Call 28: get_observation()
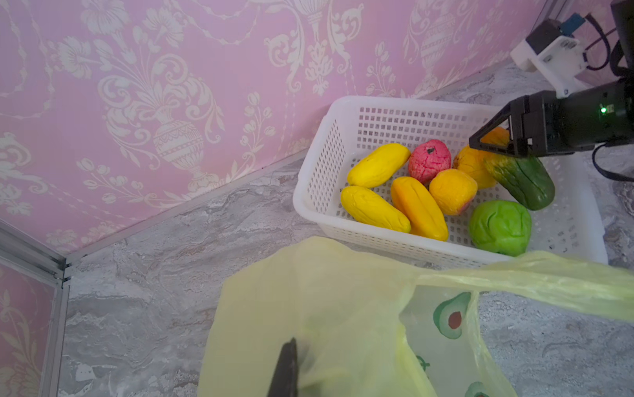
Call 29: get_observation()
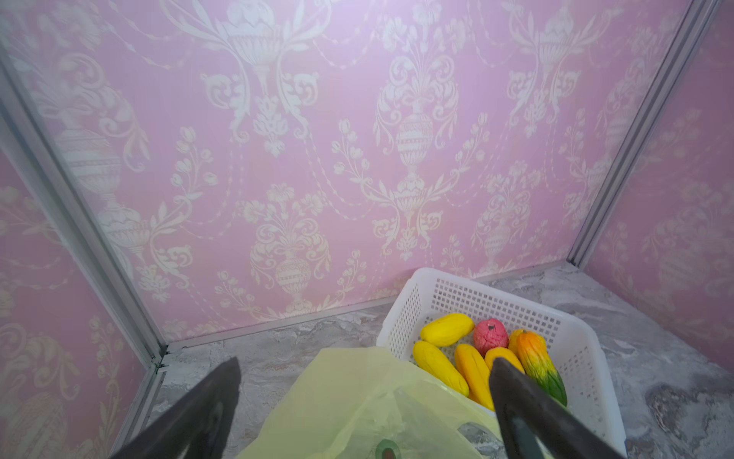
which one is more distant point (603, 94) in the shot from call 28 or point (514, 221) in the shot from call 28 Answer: It's point (514, 221) in the shot from call 28.
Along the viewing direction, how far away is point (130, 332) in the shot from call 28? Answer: It's about 38.2 centimeters away.
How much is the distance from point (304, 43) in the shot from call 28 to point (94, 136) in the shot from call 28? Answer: I'd say 36.4 centimeters.
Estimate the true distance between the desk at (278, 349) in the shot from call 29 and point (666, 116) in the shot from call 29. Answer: 103.9 centimeters
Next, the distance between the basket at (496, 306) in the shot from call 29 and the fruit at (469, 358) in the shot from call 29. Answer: Somewhere around 12.7 centimeters.
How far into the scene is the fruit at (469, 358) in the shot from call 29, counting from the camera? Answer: About 49.6 centimeters from the camera.
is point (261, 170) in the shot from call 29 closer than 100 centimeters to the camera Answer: Yes
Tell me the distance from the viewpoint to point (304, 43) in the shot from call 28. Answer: Looks like 45.0 centimeters.
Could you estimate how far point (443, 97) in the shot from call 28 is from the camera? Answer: Depth: 64.2 centimeters.
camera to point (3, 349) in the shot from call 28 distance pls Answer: Estimated at 35.8 centimeters.
